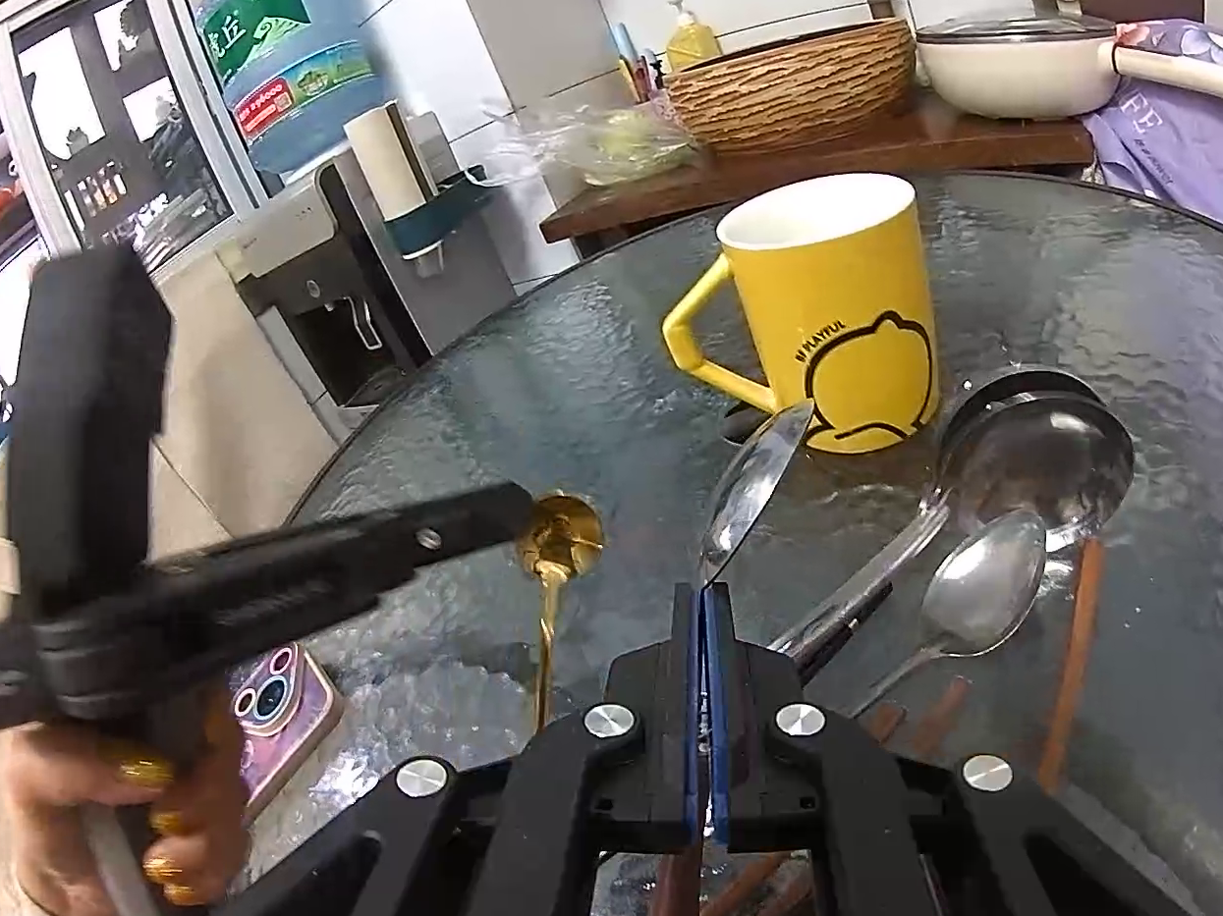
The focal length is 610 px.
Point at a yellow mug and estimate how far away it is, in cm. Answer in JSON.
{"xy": [824, 259], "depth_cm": 21.1}
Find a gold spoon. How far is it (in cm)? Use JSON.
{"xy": [562, 543], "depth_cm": 19.3}
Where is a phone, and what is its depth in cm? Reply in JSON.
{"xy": [284, 698], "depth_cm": 23.5}
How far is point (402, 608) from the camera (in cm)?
28.7
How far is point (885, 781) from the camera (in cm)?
6.4
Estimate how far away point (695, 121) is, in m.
0.780
